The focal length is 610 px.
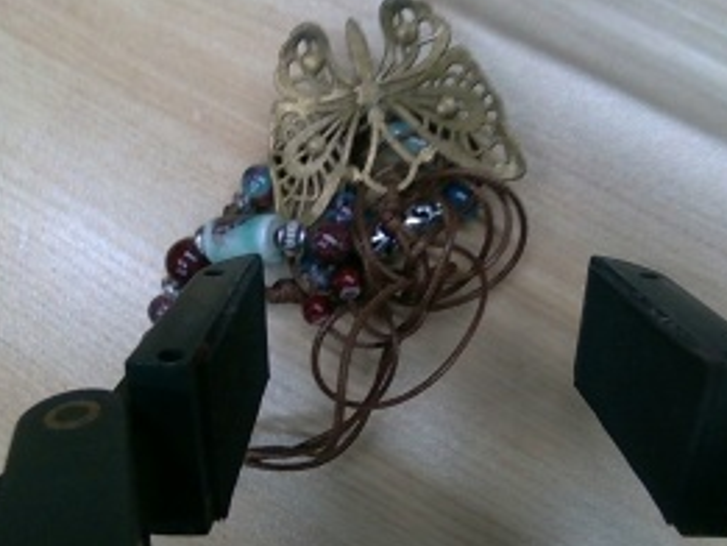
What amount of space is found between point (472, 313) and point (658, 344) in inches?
1.93

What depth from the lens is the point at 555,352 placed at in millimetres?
121

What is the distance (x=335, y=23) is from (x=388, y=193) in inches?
1.60

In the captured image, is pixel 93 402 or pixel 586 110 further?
pixel 586 110

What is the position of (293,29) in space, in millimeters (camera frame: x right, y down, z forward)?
(-14, -50, 125)

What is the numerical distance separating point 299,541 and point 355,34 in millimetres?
105

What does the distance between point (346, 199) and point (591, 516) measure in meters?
0.080

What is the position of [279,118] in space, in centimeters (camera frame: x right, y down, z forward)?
(-1.6, -2.9, 11.4)

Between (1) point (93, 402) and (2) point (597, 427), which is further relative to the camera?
(2) point (597, 427)

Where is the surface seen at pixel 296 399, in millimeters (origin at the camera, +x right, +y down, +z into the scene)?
(-14, 27, 127)

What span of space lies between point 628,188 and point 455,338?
0.045 metres

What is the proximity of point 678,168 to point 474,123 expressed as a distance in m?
0.043

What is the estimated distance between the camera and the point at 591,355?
0.308ft

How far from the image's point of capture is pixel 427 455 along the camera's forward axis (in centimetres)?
12.4

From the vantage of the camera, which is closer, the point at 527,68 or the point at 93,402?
the point at 93,402

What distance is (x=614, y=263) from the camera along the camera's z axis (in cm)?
9.5

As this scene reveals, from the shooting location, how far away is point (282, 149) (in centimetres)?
11.5

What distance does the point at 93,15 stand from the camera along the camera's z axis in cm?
13.1

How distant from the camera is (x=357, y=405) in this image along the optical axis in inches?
4.83

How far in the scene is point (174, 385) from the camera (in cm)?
6.8

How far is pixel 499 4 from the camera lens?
12.1 cm
